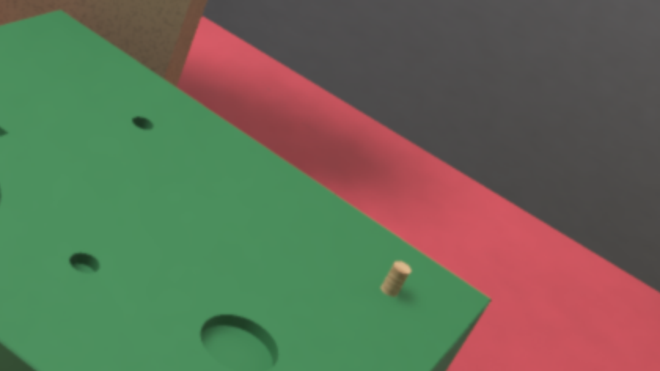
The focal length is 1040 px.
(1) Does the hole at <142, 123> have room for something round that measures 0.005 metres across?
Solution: Yes.
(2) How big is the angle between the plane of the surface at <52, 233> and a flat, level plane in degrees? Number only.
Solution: 0
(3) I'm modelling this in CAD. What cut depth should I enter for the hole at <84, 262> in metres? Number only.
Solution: 0.004
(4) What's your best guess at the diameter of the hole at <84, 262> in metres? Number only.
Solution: 0.008
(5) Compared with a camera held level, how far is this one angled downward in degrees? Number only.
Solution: 30
